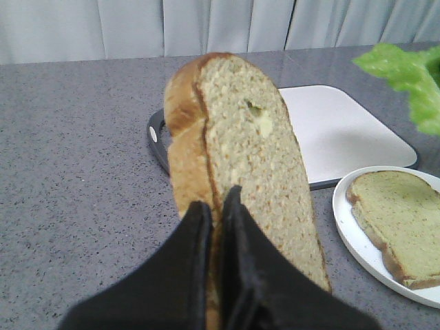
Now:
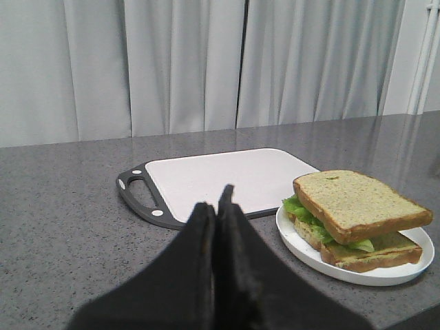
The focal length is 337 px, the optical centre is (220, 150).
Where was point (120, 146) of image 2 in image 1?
[151, 70]
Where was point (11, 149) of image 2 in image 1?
[32, 66]
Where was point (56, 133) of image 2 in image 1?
[80, 49]
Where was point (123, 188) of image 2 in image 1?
[155, 140]
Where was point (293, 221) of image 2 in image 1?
[352, 203]
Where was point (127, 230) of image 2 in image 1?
[158, 196]
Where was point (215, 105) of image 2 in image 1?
[263, 20]
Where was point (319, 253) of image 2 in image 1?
[381, 254]
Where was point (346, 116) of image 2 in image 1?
[419, 39]
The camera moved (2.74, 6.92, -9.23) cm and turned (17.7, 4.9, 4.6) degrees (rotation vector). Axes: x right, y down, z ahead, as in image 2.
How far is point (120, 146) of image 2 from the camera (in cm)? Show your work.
Same point in image 1: (151, 70)
Lens distortion: small
With the camera's turn undone = (151, 70) rotated by (-17.7, -4.9, -4.6) degrees = (120, 182)
Shift in y = 182 - 146 = 36 px
Pixels from centre = 182 - 150 = 32 px
Depth = (focal length * move down - pixels from centre * move ahead) / shift = (337 * 6.92 - 32 * (-9.23)) / 36 = (2332.04 - (-295.36)) / 36 = 2627.4 / 36 = 73.0 cm
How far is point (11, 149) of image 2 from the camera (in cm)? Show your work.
Same point in image 1: (32, 66)
Lens distortion: small
With the camera's turn undone = (32, 66) rotated by (-17.7, -4.9, -4.6) degrees = (-5, 187)
Shift in y = 187 - 149 = 38 px
Pixels from centre = 187 - 150 = 37 px
Depth = (focal length * move down - pixels from centre * move ahead) / shift = (337 * 6.92 - 37 * (-9.23)) / 38 = (2332.04 - (-341.51)) / 38 = 2673.55 / 38 = 70.4 cm
